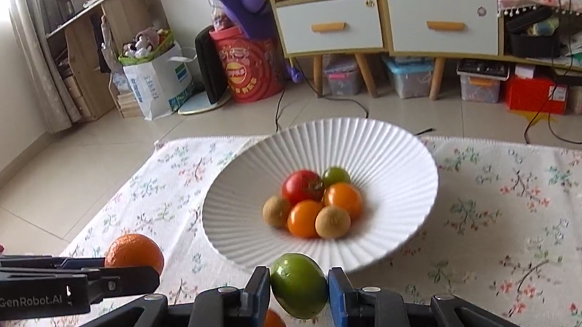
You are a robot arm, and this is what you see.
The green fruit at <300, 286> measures 2.1 cm across.
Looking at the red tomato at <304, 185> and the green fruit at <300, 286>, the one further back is the red tomato.
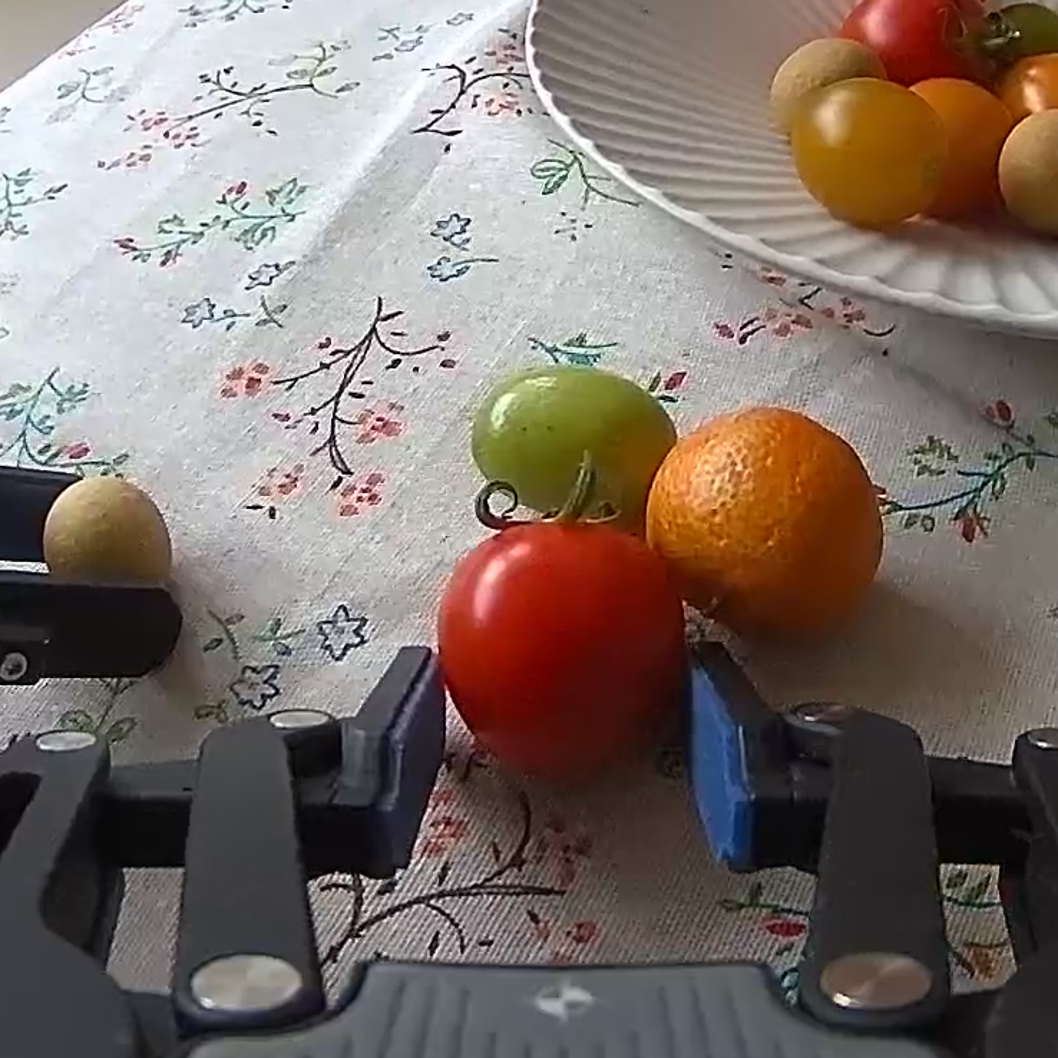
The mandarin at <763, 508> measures 3.6 cm across.
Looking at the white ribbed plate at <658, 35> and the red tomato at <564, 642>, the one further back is the white ribbed plate.
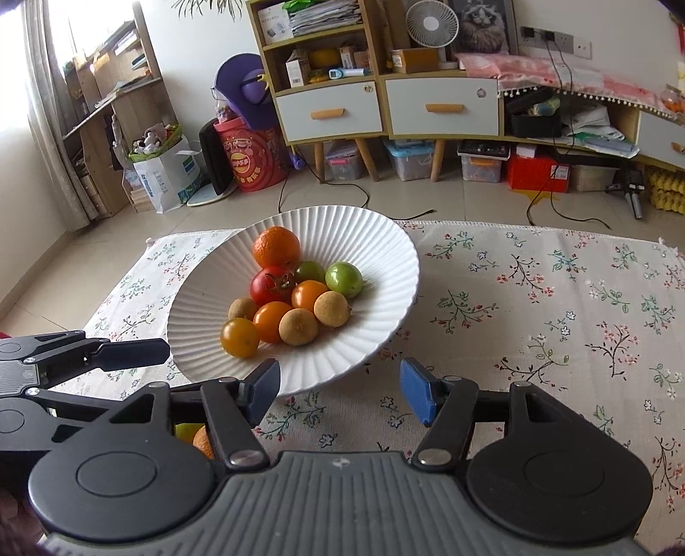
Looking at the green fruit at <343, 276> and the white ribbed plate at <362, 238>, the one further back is the white ribbed plate.
